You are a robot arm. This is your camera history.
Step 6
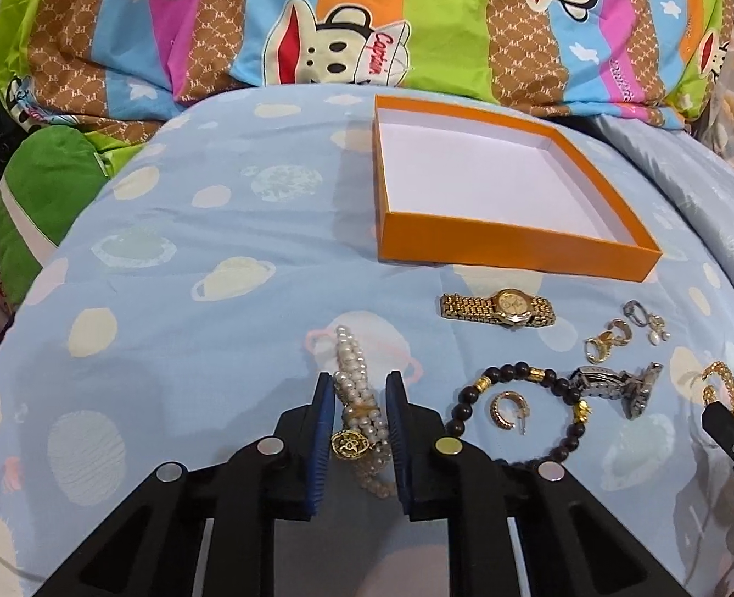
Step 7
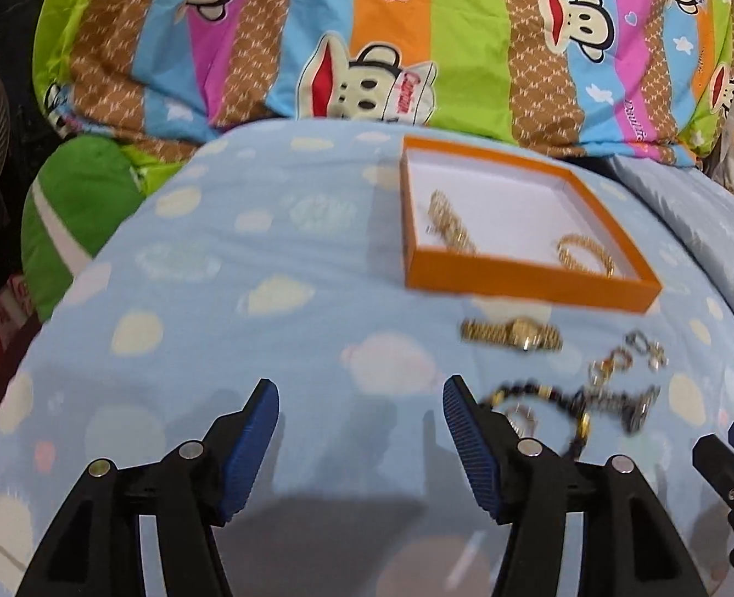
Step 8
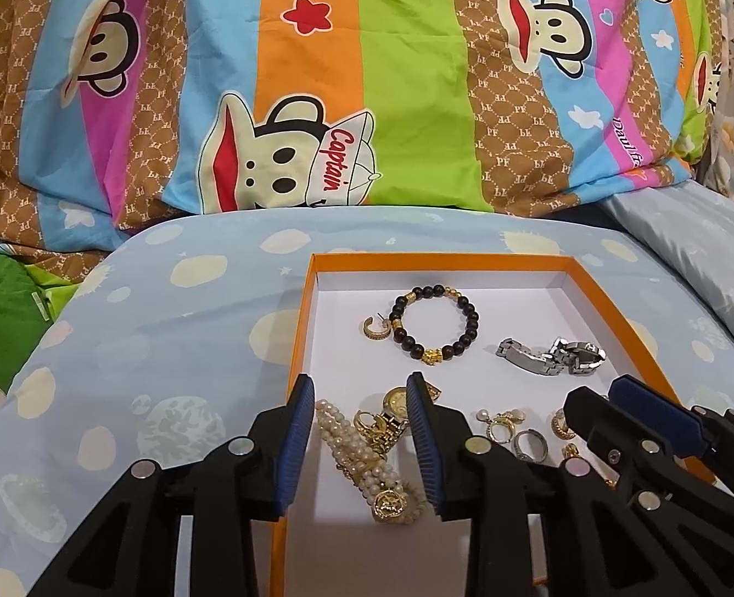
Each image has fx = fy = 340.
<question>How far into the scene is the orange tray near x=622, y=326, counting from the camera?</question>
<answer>176 mm</answer>
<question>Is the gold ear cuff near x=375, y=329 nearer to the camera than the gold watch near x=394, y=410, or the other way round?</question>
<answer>the gold watch</answer>
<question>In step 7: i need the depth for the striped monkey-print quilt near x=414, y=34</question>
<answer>419 mm</answer>
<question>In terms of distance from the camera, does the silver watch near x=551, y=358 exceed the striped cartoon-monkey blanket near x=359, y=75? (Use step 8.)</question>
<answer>nope</answer>
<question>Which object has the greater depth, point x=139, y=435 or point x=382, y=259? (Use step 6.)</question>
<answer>point x=382, y=259</answer>
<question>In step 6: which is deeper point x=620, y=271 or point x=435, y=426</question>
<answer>point x=620, y=271</answer>
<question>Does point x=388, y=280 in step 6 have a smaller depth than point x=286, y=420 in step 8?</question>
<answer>nope</answer>
